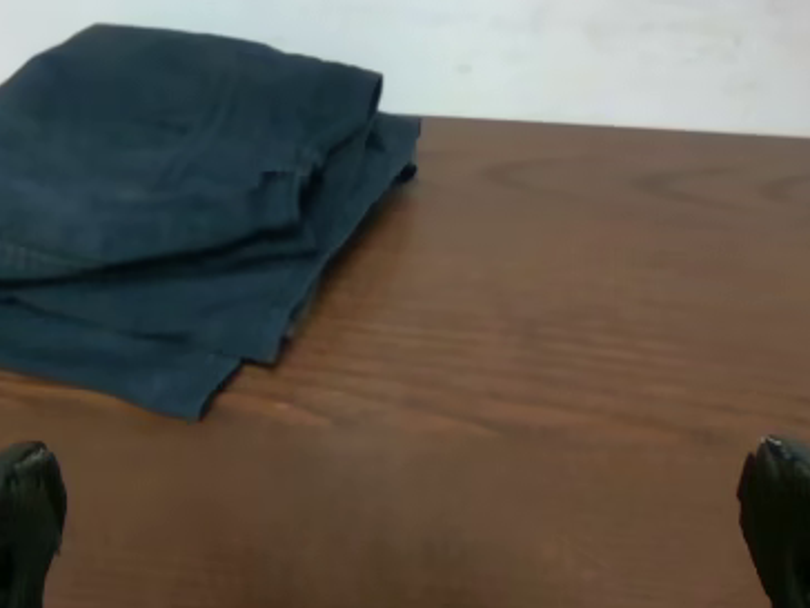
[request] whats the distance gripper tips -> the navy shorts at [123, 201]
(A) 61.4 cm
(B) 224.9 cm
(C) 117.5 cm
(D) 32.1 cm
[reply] (D) 32.1 cm
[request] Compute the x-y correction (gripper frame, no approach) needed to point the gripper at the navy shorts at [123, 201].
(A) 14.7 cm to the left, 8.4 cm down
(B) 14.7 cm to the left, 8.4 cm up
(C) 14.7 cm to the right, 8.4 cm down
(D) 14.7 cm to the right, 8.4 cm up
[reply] (A) 14.7 cm to the left, 8.4 cm down
